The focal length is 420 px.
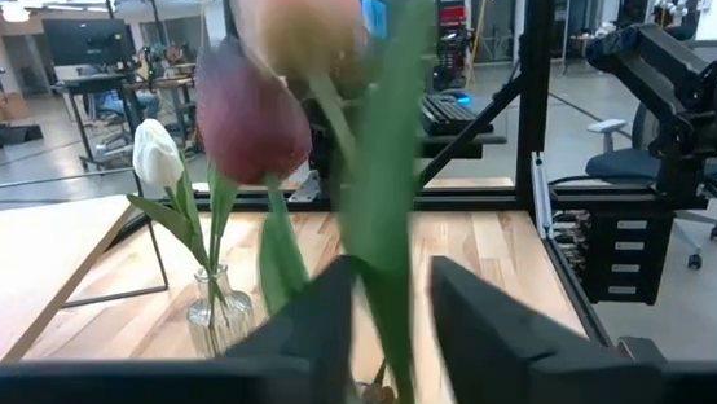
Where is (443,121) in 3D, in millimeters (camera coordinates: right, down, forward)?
(220, -211, 1093)

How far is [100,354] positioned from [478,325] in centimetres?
53.4

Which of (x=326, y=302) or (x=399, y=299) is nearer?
(x=326, y=302)

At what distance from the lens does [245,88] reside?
0.12m

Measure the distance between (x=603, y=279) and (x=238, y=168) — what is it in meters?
0.84

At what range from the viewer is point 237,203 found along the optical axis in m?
0.91

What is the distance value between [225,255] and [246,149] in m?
0.61

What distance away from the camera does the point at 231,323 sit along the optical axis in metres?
0.40

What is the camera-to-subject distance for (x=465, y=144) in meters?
0.75

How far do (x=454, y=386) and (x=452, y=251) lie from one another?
0.59 m

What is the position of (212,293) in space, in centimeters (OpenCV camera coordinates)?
(-13.5, 8.5, 38.6)

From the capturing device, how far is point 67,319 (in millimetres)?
536

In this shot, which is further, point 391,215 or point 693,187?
point 693,187

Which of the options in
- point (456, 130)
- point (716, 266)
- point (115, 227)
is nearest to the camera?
point (115, 227)

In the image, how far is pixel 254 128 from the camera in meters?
0.12

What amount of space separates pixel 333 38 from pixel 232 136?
0.134 feet

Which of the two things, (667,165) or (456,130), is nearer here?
(667,165)

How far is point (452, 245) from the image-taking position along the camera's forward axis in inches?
26.58

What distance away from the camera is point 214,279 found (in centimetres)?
38.5

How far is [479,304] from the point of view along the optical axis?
0.08 m

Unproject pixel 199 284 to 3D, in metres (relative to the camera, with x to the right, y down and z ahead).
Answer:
(-0.147, 0.076, 0.386)

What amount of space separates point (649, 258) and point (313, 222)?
2.014ft

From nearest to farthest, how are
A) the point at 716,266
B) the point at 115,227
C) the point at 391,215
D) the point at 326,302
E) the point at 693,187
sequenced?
the point at 326,302, the point at 391,215, the point at 115,227, the point at 693,187, the point at 716,266
